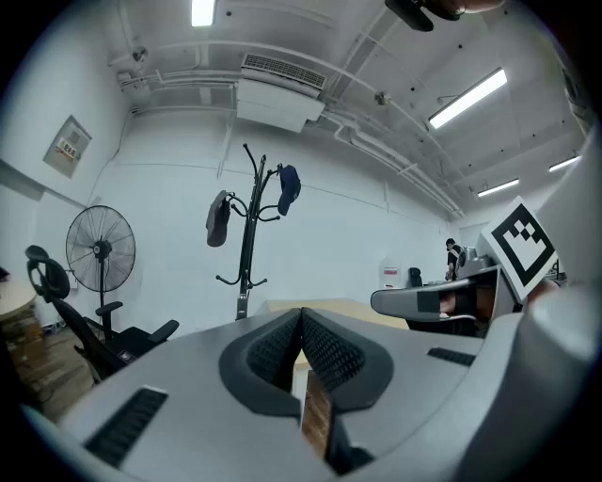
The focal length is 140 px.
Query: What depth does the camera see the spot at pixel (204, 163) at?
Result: Roughly 145.2 centimeters.
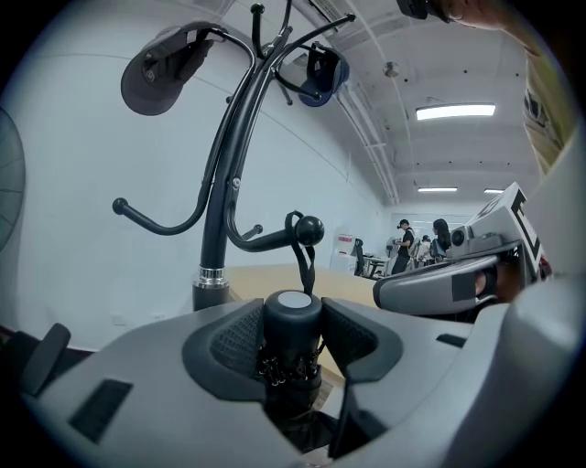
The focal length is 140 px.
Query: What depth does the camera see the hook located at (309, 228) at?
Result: Roughly 9.4 centimeters.
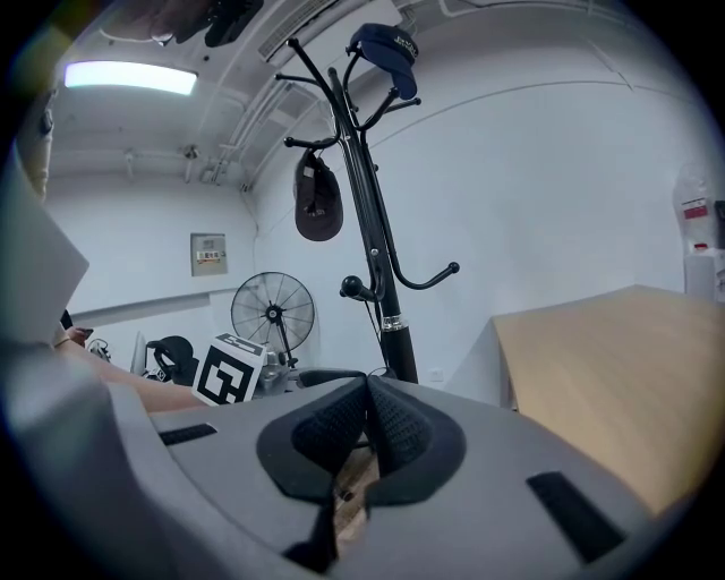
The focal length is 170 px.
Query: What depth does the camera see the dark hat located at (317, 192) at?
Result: Roughly 48.8 centimeters.
